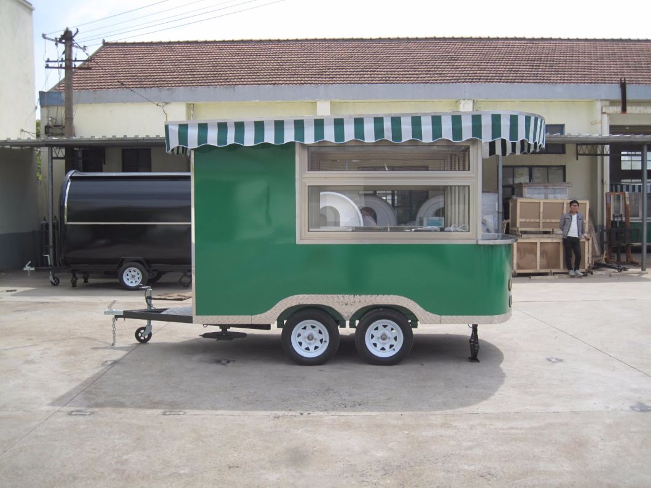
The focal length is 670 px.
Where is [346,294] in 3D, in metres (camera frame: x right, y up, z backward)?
(0.24, -0.56, -7.41)

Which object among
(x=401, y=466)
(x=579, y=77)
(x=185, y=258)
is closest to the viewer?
(x=401, y=466)

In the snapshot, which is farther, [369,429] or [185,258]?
[185,258]

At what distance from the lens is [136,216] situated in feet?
46.5

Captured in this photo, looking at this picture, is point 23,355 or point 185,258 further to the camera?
point 185,258

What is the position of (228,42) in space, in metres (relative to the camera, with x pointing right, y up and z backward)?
(-3.54, 7.37, -24.39)

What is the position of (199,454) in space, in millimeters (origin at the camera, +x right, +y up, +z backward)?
(-938, -1566, -4957)

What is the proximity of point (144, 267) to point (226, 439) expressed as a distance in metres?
9.70

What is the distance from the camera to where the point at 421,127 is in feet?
23.3

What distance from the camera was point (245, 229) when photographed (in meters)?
7.47

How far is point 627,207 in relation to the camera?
1853cm

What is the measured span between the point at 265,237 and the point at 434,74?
15.2 meters

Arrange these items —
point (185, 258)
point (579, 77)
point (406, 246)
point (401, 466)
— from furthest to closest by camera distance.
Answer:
point (579, 77) → point (185, 258) → point (406, 246) → point (401, 466)

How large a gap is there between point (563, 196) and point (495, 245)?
392 inches

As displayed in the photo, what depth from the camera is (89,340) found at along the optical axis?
892 centimetres

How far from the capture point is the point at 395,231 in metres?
7.45

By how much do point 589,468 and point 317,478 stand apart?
6.26 feet

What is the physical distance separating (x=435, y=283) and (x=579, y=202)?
418 inches

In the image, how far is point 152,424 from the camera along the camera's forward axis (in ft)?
18.4

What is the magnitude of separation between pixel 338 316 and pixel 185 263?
7.56m

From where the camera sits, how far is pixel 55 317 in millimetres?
10773

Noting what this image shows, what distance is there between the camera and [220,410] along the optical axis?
599 centimetres

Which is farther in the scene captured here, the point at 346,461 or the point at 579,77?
the point at 579,77
